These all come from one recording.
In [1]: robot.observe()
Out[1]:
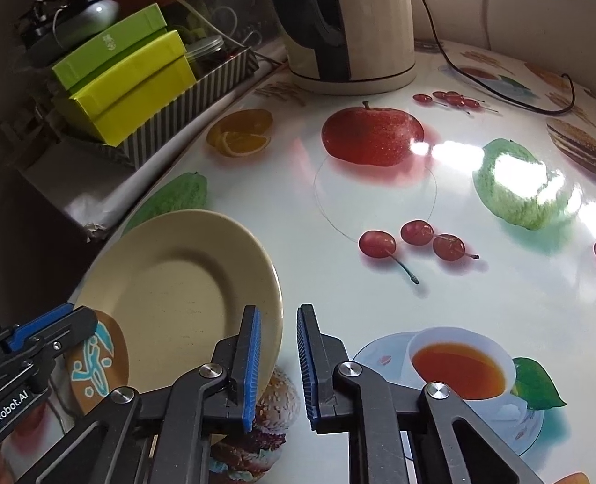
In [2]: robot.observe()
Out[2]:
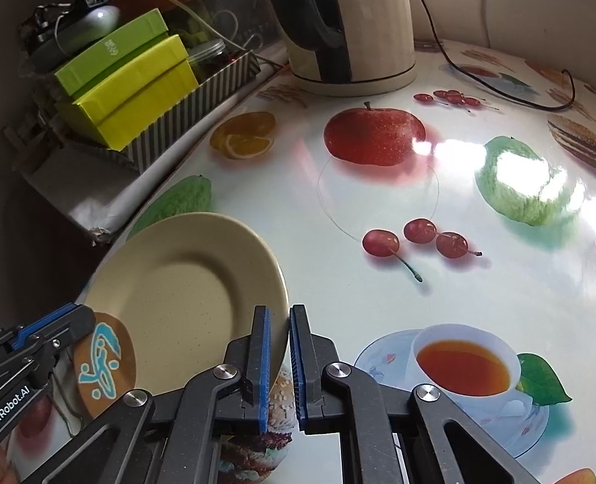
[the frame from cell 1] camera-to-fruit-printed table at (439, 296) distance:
5 inches
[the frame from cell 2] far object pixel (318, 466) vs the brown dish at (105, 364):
the brown dish at (105, 364)
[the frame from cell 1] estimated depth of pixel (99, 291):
6 inches
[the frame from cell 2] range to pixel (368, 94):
10 inches
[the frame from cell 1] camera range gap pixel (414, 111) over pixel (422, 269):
3 inches
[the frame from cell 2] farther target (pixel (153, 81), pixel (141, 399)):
pixel (153, 81)
